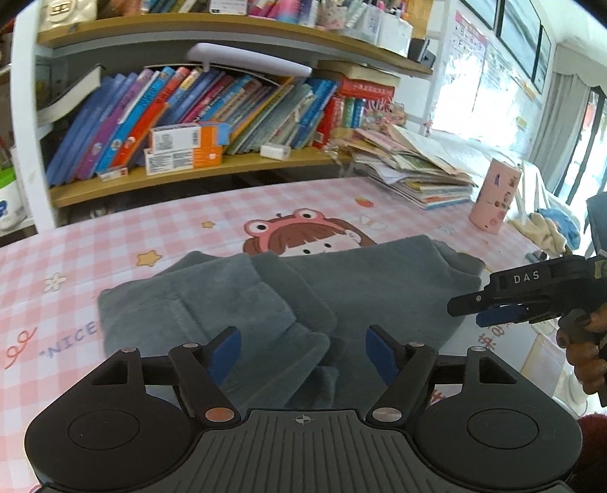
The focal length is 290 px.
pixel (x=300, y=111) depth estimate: 0.588 m
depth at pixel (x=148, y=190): 0.471 m
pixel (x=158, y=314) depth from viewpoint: 0.185 m
